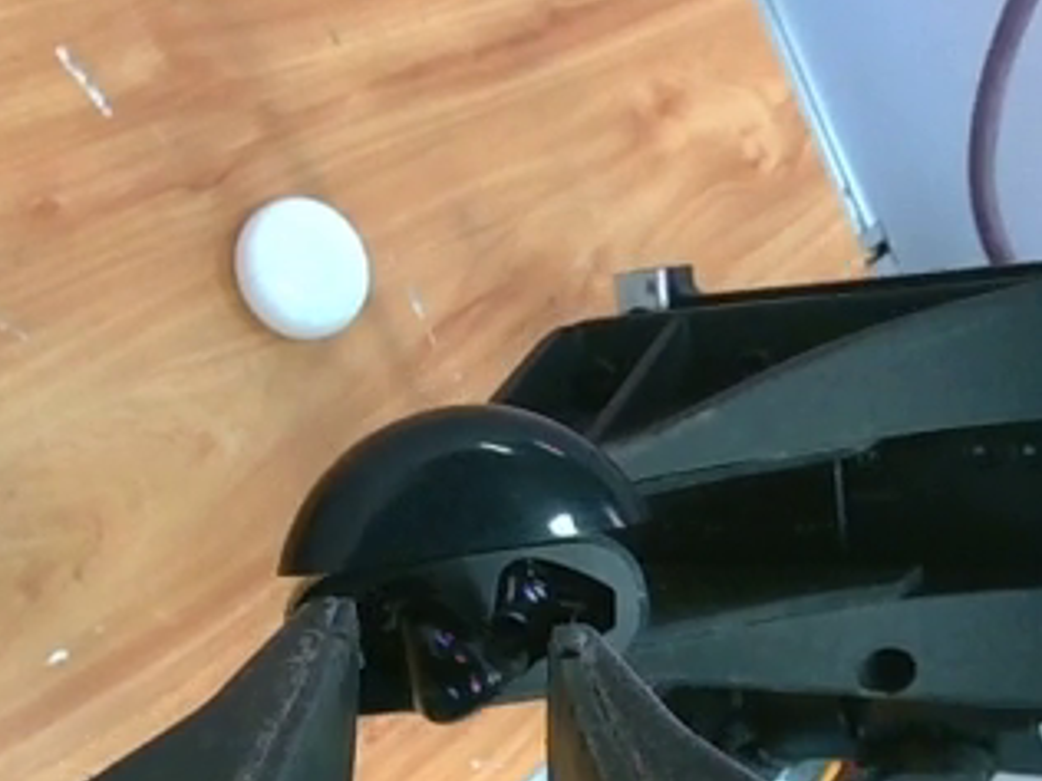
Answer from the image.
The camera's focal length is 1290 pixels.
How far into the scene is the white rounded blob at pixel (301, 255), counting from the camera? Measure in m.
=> 0.442
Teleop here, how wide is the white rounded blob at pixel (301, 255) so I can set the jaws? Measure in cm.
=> 4.7
